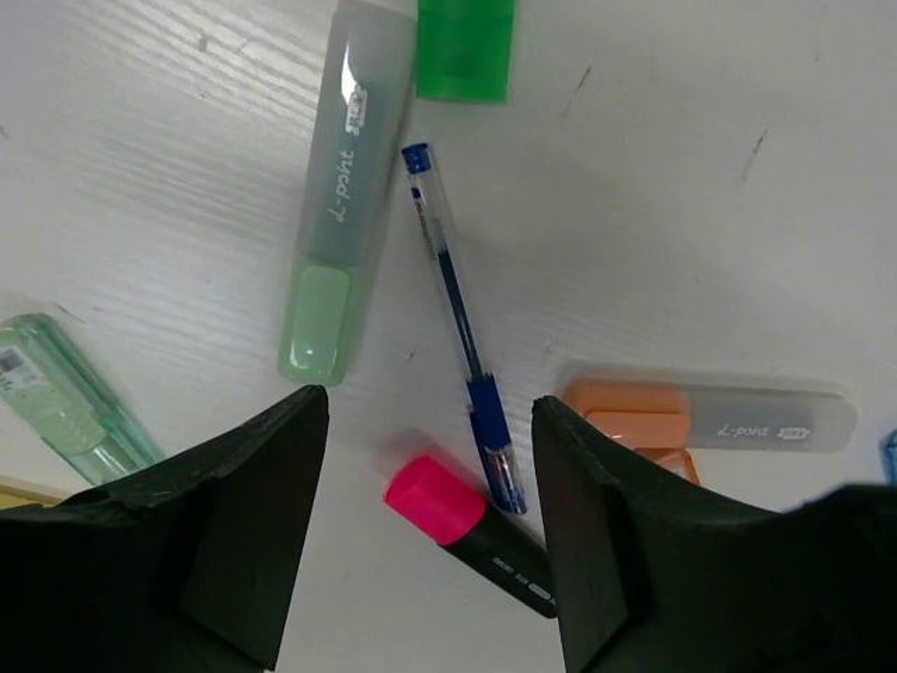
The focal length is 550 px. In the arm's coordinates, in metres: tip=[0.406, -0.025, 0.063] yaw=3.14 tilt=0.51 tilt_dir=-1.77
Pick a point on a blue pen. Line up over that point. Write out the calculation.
Blue pen: at (487, 414)
Going straight down, the gripper lands at: (417, 335)
Offset right in the picture ~ 0.025 m
Offset up in the picture ~ -0.029 m
Picture right, in the arm's axes = (cos(yaw), sin(yaw)) = (cos(3.14), sin(3.14)) = (-1.000, 0.002)
Picture up, in the arm's axes = (-sin(yaw), cos(yaw)) = (-0.002, -1.000)
Move = offset right * picture right + offset up * picture up = 0.025 * (-1.000, 0.002) + (-0.029) * (-0.002, -1.000) = (-0.025, 0.029) m
New position = tip + move = (0.406, -0.025) + (-0.025, 0.029) = (0.381, 0.004) m
Length of the move = sqrt((-0.025)**2 + 0.029**2) = 0.038 m
Lined up before moving (within 0.02 m)? 0.038 >= 0.02, so no
